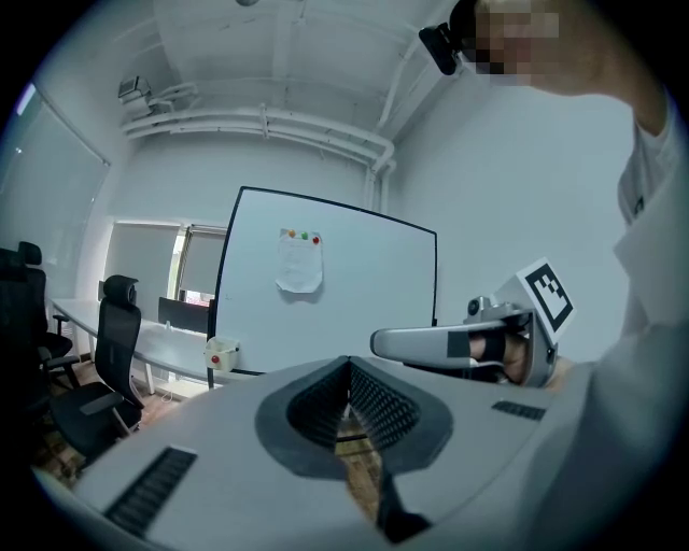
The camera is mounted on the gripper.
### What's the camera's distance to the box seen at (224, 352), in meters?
roughly 0.523 meters

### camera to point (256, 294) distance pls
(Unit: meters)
roughly 0.672 meters

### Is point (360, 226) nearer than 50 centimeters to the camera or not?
no

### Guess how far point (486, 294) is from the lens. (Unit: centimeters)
roughly 81.1 centimeters

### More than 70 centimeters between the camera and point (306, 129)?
yes

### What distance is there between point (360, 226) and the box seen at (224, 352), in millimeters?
roughly 862 millimeters

